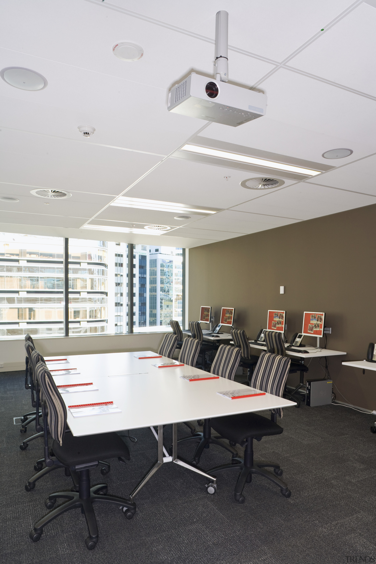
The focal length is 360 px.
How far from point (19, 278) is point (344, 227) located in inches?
269

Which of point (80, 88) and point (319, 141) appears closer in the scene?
point (80, 88)

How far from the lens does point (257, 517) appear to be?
8.53 ft

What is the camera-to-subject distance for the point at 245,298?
7.65m

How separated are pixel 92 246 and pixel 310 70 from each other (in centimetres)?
738

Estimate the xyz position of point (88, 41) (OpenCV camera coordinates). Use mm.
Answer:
(-507, -1228, 1817)

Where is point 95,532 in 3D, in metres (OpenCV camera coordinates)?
(-0.61, 1.64, 2.33)

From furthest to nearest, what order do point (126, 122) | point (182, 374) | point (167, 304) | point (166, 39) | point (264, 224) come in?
point (167, 304)
point (264, 224)
point (182, 374)
point (126, 122)
point (166, 39)

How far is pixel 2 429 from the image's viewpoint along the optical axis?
4.33 m

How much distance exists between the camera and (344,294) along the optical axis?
5.44 meters

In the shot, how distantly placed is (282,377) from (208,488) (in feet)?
3.77

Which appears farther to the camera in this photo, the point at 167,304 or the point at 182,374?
the point at 167,304

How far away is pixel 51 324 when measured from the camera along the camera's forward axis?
27.3ft

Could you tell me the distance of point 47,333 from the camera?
27.1 ft

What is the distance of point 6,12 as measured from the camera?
5.33 ft

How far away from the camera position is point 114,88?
221 cm

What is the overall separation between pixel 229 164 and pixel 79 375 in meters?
2.73

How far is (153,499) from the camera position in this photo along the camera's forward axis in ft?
9.29

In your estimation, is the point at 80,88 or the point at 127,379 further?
the point at 127,379

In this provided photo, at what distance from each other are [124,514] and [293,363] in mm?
3745

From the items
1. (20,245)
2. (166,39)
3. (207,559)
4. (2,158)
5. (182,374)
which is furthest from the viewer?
(20,245)

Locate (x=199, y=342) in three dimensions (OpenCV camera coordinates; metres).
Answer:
(0.16, 0.82, 4.80)

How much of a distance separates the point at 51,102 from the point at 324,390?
505 centimetres
